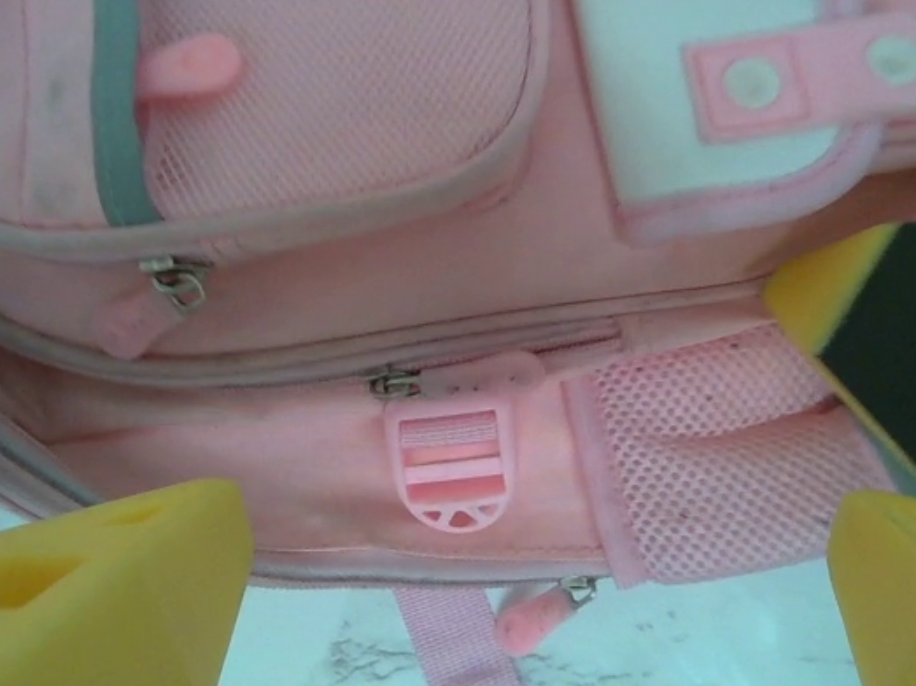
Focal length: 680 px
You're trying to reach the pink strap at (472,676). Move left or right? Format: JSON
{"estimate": "left"}
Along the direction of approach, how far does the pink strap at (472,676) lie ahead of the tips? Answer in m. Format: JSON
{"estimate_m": 0.058}
